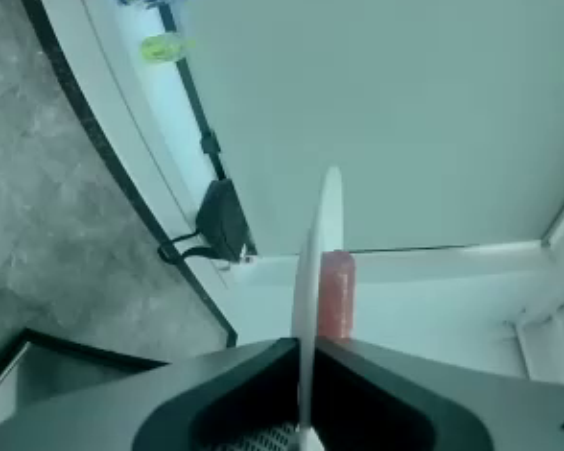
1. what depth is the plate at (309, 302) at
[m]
0.102 meters
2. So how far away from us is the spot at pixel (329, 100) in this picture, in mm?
1142 millimeters
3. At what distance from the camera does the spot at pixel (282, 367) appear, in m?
0.094 meters
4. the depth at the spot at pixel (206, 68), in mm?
1082 millimeters
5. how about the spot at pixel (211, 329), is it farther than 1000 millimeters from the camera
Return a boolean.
true
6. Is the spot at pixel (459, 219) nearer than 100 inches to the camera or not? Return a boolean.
true
